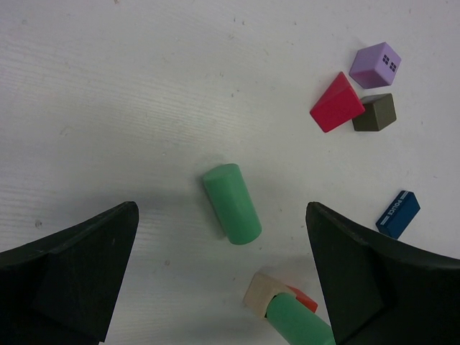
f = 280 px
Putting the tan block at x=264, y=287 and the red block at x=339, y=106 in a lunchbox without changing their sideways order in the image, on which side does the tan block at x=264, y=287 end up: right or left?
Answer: left
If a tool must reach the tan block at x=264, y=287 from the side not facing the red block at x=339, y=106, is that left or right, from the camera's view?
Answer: left
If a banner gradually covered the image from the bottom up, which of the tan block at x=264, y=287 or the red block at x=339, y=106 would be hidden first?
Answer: the tan block
